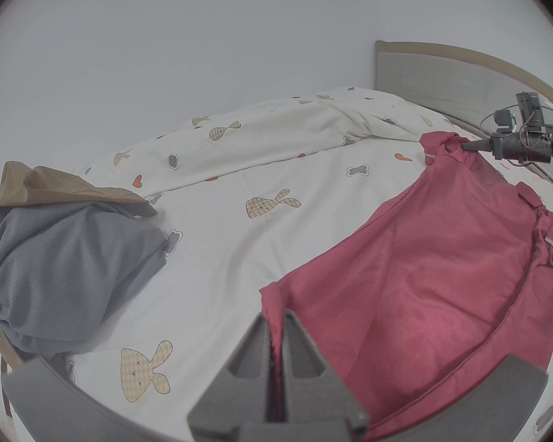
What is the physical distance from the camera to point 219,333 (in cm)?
13.3

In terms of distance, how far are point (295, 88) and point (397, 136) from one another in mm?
630

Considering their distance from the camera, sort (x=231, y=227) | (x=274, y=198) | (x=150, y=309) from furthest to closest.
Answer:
(x=274, y=198) > (x=231, y=227) > (x=150, y=309)

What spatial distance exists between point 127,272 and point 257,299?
172 mm

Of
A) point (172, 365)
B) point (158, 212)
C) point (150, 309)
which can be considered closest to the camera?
point (172, 365)

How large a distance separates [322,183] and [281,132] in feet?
0.597

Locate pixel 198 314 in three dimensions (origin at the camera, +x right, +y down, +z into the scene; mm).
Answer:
(-78, 94, 148)

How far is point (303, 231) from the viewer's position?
20.9cm

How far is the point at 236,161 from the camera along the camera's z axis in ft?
1.219

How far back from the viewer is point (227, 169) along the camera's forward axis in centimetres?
37.0

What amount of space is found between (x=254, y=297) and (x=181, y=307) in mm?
83

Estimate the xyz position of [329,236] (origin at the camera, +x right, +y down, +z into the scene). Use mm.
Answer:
(62, 19, 197)

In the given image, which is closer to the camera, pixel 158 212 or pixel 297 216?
pixel 297 216

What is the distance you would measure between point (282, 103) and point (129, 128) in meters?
0.694

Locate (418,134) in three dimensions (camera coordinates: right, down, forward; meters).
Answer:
(0.397, -0.242, 0.363)

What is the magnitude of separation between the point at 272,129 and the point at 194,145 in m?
0.195

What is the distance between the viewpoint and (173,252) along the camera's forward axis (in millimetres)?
215

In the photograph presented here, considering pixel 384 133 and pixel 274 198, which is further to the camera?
pixel 384 133

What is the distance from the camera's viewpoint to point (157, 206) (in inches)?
12.56

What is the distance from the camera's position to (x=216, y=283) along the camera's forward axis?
17.3 centimetres

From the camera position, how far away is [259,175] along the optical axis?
335mm

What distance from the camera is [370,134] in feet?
1.303

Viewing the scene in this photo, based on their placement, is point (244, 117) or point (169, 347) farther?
point (244, 117)
